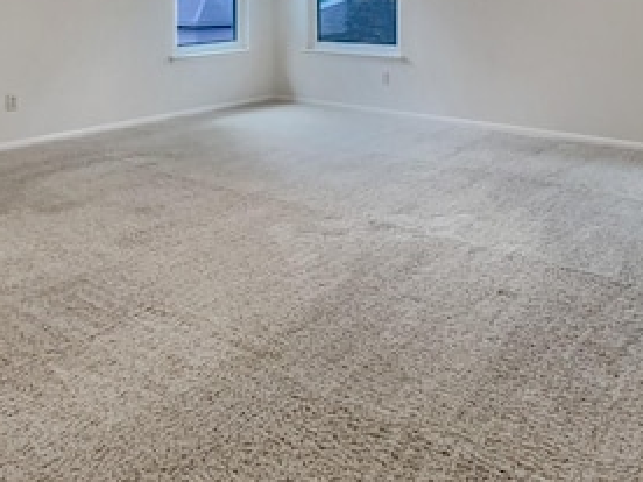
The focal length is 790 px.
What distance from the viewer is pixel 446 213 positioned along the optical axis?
423 centimetres

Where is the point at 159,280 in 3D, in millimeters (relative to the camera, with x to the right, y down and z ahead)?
(-656, 156, 3358)

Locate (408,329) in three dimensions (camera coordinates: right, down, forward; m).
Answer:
(0.32, 0.31, 2.80)

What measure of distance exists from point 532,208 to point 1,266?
2653 millimetres

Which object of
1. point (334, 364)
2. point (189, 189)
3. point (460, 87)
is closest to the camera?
point (334, 364)

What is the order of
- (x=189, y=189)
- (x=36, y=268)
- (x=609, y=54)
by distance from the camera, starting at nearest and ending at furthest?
(x=36, y=268), (x=189, y=189), (x=609, y=54)

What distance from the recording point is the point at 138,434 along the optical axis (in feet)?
7.34

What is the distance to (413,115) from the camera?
7.13 metres

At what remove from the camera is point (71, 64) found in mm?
6477

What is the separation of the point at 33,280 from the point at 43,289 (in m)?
0.13

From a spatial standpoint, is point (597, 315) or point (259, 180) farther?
point (259, 180)

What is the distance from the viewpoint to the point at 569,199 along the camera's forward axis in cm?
442

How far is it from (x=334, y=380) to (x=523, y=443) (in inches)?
25.0

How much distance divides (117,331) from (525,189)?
270 cm

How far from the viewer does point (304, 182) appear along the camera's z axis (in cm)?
490

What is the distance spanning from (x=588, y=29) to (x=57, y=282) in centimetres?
432

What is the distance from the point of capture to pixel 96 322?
2977mm

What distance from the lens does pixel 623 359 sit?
8.20 ft

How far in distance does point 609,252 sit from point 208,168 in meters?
2.80

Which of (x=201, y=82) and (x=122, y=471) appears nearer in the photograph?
(x=122, y=471)

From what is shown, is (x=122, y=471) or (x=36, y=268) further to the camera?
(x=36, y=268)

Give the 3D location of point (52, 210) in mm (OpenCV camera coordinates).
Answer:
(-1453, -176, 4474)

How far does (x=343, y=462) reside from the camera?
2050 millimetres
